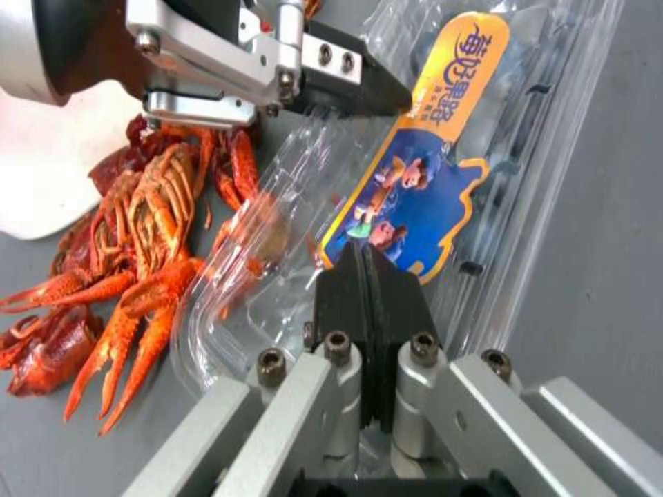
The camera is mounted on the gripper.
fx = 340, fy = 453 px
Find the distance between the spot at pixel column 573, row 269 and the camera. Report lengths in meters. around 0.123 m
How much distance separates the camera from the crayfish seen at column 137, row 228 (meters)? around 0.182 m
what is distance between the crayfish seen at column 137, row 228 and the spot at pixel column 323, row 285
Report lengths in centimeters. around 12.7 cm
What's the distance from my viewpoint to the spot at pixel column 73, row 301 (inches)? around 7.0 in
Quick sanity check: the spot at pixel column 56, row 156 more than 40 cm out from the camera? no
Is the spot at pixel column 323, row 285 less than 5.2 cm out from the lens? no
